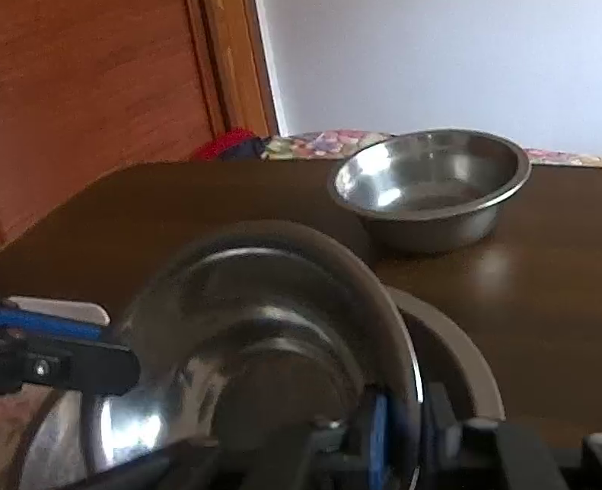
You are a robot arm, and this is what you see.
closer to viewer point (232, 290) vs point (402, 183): point (232, 290)
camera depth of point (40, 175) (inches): 39.0
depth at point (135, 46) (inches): 45.2
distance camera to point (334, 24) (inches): 82.3
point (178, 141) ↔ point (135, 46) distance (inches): 10.0
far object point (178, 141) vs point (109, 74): point (178, 141)
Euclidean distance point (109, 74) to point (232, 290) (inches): 42.4
